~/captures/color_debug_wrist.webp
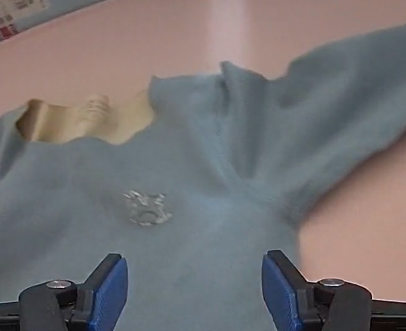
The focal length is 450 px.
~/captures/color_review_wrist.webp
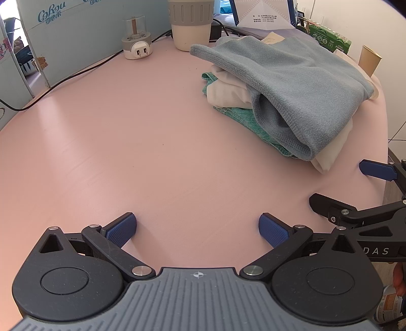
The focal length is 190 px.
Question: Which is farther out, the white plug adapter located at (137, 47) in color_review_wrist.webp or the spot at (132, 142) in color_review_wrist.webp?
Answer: the white plug adapter located at (137, 47) in color_review_wrist.webp

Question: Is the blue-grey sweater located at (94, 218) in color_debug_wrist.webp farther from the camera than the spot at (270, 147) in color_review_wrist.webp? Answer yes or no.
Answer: yes

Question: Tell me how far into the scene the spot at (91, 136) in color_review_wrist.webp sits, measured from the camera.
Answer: 194 millimetres

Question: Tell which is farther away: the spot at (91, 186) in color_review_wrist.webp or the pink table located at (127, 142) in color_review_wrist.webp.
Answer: the pink table located at (127, 142) in color_review_wrist.webp

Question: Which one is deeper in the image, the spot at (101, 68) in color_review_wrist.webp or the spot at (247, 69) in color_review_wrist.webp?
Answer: the spot at (101, 68) in color_review_wrist.webp

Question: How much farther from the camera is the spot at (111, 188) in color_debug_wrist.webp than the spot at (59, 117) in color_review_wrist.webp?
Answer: 99 millimetres

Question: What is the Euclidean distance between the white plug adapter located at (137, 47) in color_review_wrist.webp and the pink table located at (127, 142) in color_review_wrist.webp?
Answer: 198 millimetres

